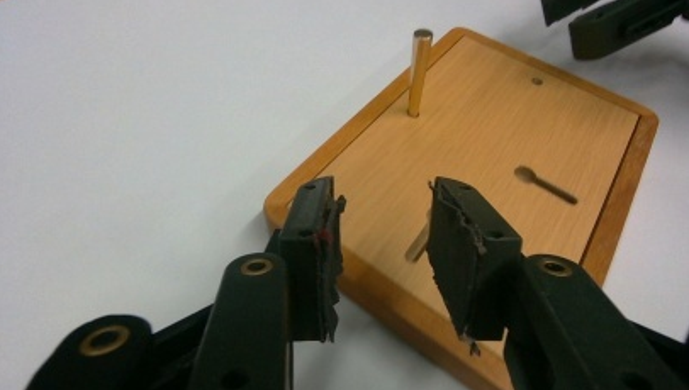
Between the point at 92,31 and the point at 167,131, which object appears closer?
the point at 167,131

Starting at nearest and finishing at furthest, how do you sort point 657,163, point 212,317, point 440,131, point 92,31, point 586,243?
point 212,317 < point 586,243 < point 440,131 < point 657,163 < point 92,31

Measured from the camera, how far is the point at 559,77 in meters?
0.20

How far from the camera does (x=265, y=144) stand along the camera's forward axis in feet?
0.61

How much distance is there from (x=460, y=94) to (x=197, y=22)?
177 millimetres

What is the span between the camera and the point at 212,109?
0.20 meters

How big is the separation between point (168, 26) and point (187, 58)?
0.127ft

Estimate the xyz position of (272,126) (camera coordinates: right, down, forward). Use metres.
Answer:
(-0.038, -0.036, 0.193)

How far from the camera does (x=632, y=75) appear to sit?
0.24 metres

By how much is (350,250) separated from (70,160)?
0.14m

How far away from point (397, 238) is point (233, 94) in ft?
0.42

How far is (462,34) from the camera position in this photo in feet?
0.70

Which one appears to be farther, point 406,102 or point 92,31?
point 92,31

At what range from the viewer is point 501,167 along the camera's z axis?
15.8 cm

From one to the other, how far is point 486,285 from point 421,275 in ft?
0.18

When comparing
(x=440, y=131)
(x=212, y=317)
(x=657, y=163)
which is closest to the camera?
(x=212, y=317)

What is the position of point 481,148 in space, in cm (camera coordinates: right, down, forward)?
(6.1, -2.1, 16.4)

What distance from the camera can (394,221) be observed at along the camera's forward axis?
0.458 ft

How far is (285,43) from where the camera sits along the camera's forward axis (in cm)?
23.5

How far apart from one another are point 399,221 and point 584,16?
0.13 meters

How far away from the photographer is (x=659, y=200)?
0.592 ft

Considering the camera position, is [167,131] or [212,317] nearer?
[212,317]

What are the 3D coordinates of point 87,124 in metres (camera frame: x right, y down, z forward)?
(-0.130, -0.036, 0.186)
